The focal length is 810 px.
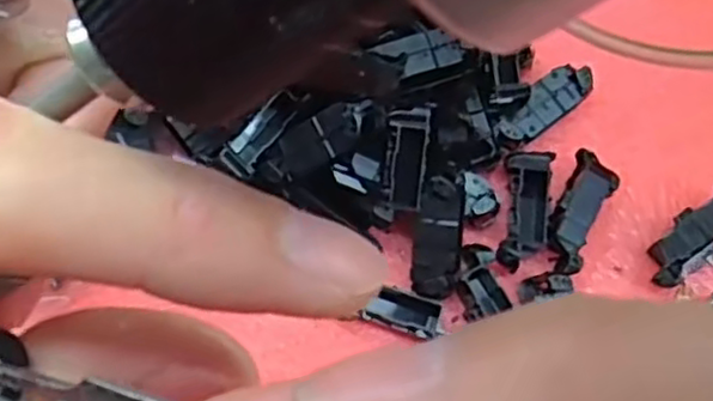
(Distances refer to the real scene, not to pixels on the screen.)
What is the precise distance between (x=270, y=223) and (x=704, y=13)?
0.38m

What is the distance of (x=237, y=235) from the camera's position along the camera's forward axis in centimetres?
8.0

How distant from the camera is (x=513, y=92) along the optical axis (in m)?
0.36

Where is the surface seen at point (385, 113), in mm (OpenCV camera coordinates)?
(12, -35, 328)

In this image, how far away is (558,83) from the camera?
0.37 meters

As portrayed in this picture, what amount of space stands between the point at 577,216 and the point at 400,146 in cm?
8.4

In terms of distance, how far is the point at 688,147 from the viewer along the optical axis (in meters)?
0.39

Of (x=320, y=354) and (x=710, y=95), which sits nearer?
(x=320, y=354)

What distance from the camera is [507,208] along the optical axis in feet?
1.20

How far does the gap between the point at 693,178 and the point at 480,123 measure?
0.350 ft

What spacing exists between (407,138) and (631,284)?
0.394 ft

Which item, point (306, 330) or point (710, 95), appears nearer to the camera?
point (306, 330)

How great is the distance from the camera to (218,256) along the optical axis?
7.9 centimetres

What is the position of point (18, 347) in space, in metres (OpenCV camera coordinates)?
(-0.039, 0.017, 0.091)

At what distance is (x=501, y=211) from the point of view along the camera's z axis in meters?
0.37

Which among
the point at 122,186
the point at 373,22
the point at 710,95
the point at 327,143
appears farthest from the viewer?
the point at 710,95

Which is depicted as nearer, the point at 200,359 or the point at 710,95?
the point at 200,359

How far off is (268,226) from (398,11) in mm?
295

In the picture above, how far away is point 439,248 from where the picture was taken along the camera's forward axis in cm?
33.9

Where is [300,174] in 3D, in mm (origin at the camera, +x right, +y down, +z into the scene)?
(-23, -11, 331)

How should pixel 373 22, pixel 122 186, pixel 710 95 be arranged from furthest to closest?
pixel 710 95 > pixel 373 22 > pixel 122 186

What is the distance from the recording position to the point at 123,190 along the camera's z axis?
7.7 cm
